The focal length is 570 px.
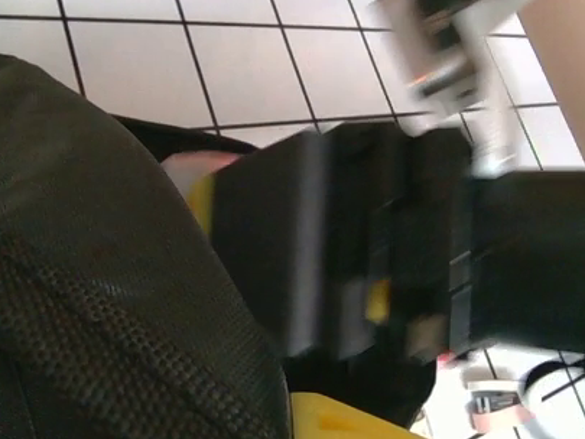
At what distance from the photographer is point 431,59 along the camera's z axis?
184mm

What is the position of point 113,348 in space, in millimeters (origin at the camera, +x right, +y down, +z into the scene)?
(-21, 15, 66)

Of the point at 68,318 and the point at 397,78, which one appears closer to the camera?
the point at 68,318

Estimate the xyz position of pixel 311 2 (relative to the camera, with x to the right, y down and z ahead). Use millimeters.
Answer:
(19, -217, 569)

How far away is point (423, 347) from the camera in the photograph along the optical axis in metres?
0.146

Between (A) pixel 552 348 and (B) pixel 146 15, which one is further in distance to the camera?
(B) pixel 146 15

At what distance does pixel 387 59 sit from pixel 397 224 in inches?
19.12

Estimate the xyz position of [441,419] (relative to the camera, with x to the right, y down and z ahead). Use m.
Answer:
(0.122, 0.164, 0.473)

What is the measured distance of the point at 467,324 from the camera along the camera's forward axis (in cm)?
14.9

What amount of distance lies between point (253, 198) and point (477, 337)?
2.94 inches

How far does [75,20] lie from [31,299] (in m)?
0.417

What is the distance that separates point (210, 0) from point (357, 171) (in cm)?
40.3

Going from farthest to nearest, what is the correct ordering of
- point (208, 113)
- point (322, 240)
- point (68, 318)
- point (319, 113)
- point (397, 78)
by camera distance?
point (397, 78) > point (319, 113) > point (208, 113) > point (322, 240) > point (68, 318)

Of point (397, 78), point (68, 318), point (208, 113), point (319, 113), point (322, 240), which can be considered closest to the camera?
point (68, 318)

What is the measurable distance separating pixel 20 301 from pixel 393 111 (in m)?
0.538

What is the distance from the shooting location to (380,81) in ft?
1.908

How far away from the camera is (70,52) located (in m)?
0.417

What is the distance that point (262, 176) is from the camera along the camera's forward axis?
157mm

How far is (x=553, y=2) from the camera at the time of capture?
0.808 m

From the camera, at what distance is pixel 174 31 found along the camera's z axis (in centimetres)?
47.2

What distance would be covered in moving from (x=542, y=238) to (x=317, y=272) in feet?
0.201

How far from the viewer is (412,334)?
14.9 centimetres

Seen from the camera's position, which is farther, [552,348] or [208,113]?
[208,113]
